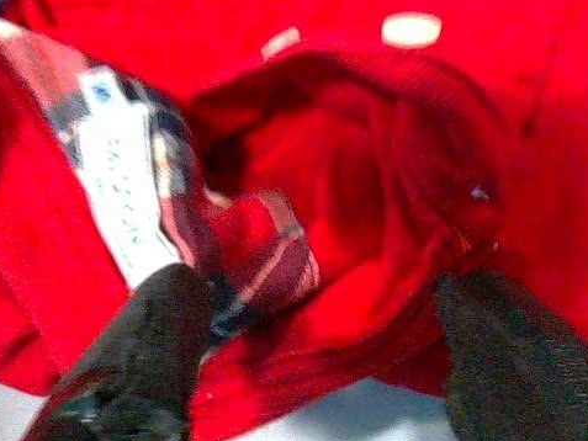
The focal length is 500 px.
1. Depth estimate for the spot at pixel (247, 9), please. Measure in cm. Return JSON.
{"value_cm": 15.6}
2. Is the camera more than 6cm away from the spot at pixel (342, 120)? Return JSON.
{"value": true}
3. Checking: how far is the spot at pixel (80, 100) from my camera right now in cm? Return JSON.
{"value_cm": 13.7}
